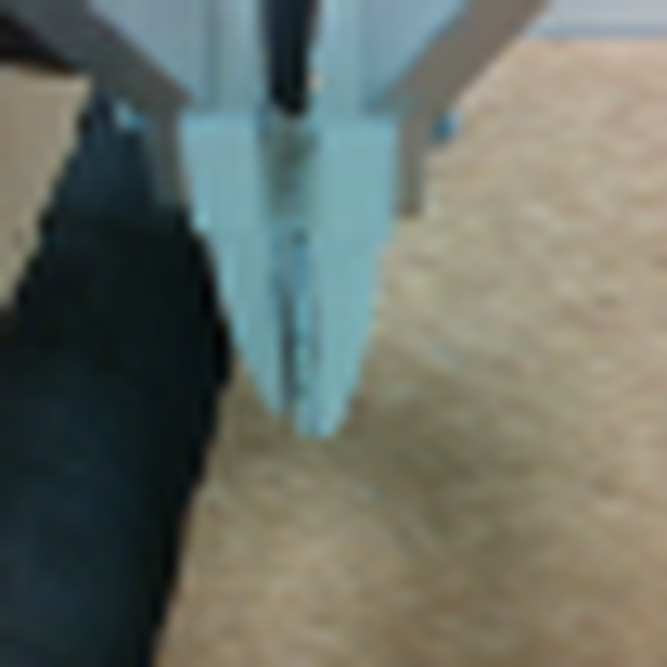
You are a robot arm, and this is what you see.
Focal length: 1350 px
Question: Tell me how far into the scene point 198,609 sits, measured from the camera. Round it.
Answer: 0.33 meters.

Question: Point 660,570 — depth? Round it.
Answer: 0.31 meters.

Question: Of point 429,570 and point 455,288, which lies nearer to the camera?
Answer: Point 429,570.

